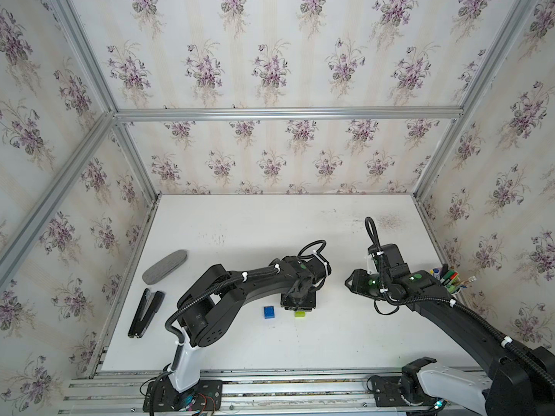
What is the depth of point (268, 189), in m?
1.235
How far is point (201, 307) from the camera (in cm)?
51.2
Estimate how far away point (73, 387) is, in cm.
76.4
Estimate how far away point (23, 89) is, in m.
0.637
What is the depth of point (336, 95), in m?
0.955
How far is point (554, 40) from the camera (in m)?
0.684
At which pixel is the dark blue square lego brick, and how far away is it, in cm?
(269, 310), 87.7 cm
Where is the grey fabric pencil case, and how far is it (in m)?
(162, 266), 0.952 m
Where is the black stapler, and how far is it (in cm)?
(151, 300), 88.7 cm
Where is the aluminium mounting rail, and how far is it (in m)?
(100, 395), 0.751 m
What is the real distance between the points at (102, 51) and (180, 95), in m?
0.230
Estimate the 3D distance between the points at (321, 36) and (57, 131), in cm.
77.3
